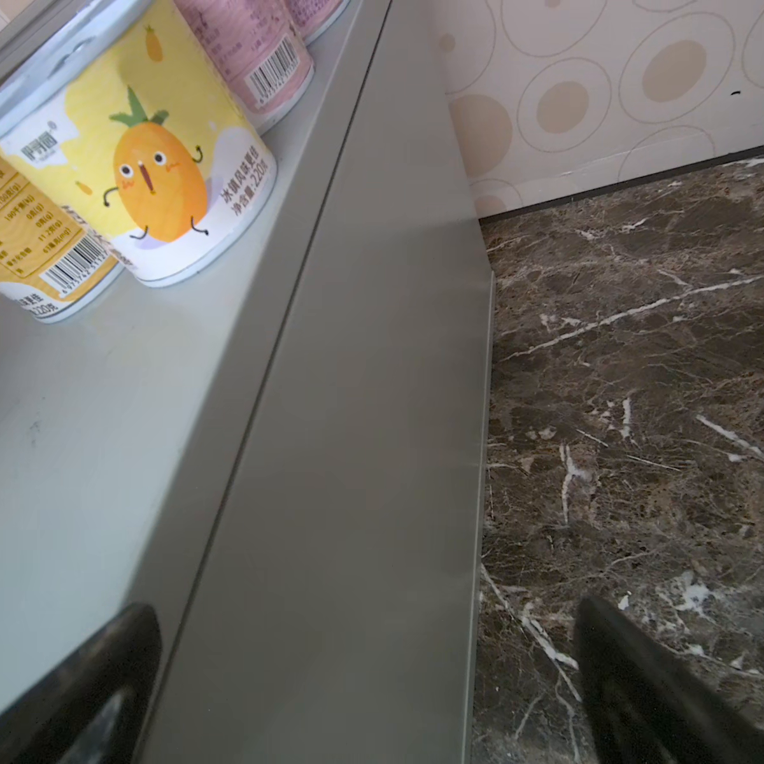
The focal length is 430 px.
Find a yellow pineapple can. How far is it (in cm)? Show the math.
Position in the image: (130, 136)
Endpoints: (79, 217), (212, 66)
Apparent size = √((212 − 79)² + (217 − 66)²) = 201 px
Physical size ≈ 6.4 cm
Distance = focal length × physical size ÷ apparent size = 430 × 6.4 ÷ 201 = 13.7 cm
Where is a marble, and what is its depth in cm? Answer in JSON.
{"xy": [733, 407], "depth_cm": 37.2}
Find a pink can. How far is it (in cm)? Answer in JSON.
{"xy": [249, 35], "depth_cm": 17.7}
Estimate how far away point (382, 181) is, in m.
0.24
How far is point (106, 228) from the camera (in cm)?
14.5
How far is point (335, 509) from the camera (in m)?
0.18
